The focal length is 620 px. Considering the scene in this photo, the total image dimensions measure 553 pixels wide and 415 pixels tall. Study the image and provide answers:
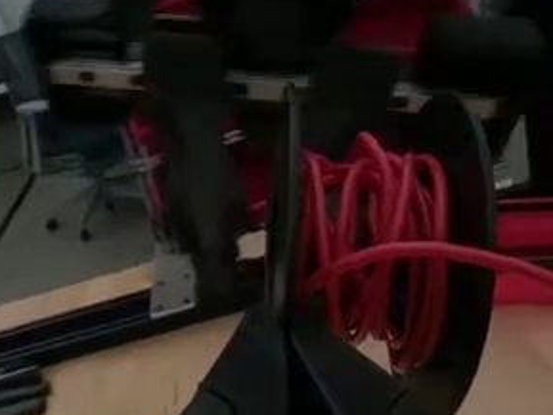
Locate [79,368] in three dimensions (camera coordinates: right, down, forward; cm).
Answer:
(-20.7, 16.8, 62.8)

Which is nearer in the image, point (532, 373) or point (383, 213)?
point (383, 213)

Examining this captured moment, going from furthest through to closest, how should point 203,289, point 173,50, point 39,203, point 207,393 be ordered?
point 39,203, point 203,289, point 173,50, point 207,393

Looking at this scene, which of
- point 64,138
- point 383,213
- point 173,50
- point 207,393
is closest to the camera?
point 207,393

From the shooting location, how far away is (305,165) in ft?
0.40

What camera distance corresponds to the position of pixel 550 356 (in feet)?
1.61

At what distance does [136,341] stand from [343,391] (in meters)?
0.61

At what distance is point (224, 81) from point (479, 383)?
351mm

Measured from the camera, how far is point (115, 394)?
571 millimetres

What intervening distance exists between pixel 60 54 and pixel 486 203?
183 millimetres

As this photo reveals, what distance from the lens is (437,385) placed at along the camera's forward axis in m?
0.12

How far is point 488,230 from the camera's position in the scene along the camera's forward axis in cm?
11.6

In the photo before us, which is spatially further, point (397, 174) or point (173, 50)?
point (173, 50)

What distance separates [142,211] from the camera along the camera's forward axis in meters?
3.18

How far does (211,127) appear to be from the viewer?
0.22 m

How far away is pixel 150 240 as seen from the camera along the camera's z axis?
282.2 cm

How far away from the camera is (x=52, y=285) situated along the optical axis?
262.1 centimetres

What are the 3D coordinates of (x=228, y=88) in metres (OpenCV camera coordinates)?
(-0.019, -0.045, 0.240)

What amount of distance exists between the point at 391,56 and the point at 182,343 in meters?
0.48

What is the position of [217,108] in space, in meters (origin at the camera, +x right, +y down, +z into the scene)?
(-0.022, -0.035, 0.221)

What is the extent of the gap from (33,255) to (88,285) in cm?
241.3

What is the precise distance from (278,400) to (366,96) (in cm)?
16.2
